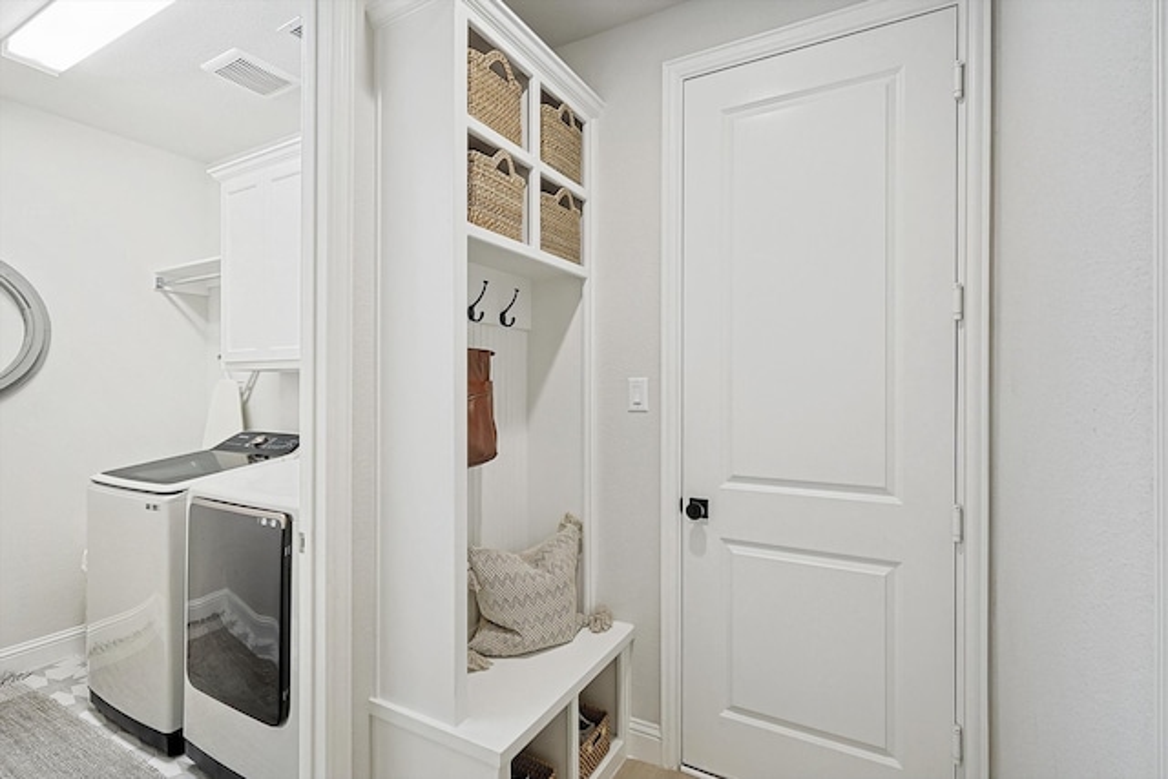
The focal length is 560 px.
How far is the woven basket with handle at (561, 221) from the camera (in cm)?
185.7
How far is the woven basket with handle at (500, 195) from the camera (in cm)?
152.7
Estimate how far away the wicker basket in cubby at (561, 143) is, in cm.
185.3
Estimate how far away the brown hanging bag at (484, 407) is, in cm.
164.6
